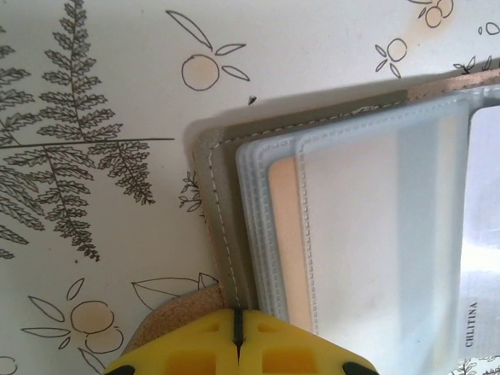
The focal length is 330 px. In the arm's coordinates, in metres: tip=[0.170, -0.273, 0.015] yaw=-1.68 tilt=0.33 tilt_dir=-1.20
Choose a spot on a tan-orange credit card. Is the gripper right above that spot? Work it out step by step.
Tan-orange credit card: at (284, 239)
Where the gripper would land: (233, 318)
Error right in the picture ~ 0.011 m
Error up in the picture ~ 0.027 m
Picture right, in the arm's axes = (cos(yaw), sin(yaw)) = (cos(-1.68), sin(-1.68)) = (-0.109, -0.994)
Picture up, in the arm's axes = (-sin(yaw), cos(yaw)) = (0.994, -0.109)
Move = error right * picture right + error up * picture up = 0.011 * (-0.109, -0.994) + 0.027 * (0.994, -0.109) = (0.026, -0.014) m
New position = tip + move = (0.170, -0.273) + (0.026, -0.014) = (0.196, -0.287) m
Distance to move = sqrt(0.026**2 + (-0.014)**2) = 0.030 m
Lined up (within 0.02 m)? 0.030 >= 0.02, so no
